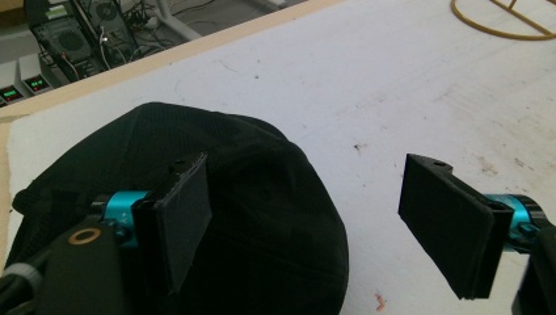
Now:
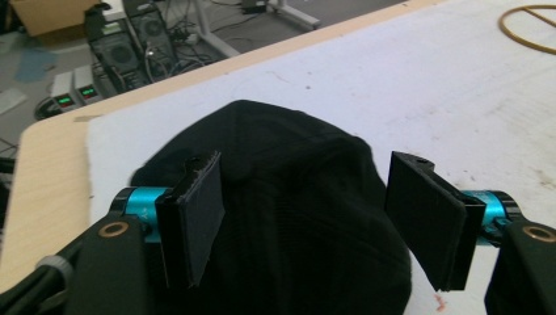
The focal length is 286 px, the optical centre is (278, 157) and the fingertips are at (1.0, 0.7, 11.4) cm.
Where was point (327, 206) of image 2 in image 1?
[243, 220]
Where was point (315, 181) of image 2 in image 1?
[226, 195]
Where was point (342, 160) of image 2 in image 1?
[262, 167]
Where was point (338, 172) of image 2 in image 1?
[259, 180]
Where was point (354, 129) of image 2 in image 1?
[303, 121]
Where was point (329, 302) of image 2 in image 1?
out of view
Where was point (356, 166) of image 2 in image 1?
[280, 171]
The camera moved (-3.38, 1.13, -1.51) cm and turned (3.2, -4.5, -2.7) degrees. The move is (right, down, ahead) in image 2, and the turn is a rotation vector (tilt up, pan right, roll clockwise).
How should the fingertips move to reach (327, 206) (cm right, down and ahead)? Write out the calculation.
Same point in image 1: (243, 220)
Lens distortion: small
Without the rotation = (243, 220) rotated by (-3.2, 4.5, 2.7) degrees = (262, 235)
Parallax in x = 262 - 327 = -65 px
Pixels from centre = 262 - 278 = -16 px
Depth = (focal length * move right - pixels from centre * move ahead) / parallax = (286 * (-3.38) - (-16) * (-1.51)) / (-65) = (-966.68 - 24.16) / (-65) = -990.84 / (-65) = 15.2 cm
Right of the camera = (x - centre x) * depth / focal length = (327 - 278) * 15.2 / 286 = 2.6 cm
Down from the camera = (y - centre y) * depth / focal length = (206 - 157) * 15.2 / 286 = 2.6 cm
Offset = (right, down, depth) - fingertips = (2.6, 2.6, 15.2) - (1.0, 0.7, 11.4) = (1.6, 1.9, 3.8) cm
Would the fingertips close on that exact spot? no
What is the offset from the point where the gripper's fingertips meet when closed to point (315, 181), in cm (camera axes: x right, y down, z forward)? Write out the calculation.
Same point in image 1: (226, 195)
Lens distortion: small
Without the rotation = (226, 195) rotated by (-3.2, 4.5, 2.7) degrees = (246, 209)
Parallax in x = 246 - 315 = -69 px
Pixels from centre = 246 - 278 = -32 px
Depth = (focal length * move right - pixels from centre * move ahead) / parallax = (286 * (-3.38) - (-32) * (-1.51)) / (-69) = (-966.68 - 48.32) / (-69) = -1015 / (-69) = 14.7 cm
Right of the camera = (x - centre x) * depth / focal length = (315 - 278) * 14.7 / 286 = 1.9 cm
Down from the camera = (y - centre y) * depth / focal length = (181 - 157) * 14.7 / 286 = 1.2 cm
Offset = (right, down, depth) - fingertips = (1.9, 1.2, 14.7) - (1.0, 0.7, 11.4) = (0.9, 0.5, 3.3) cm
Would the fingertips close on that exact spot? no
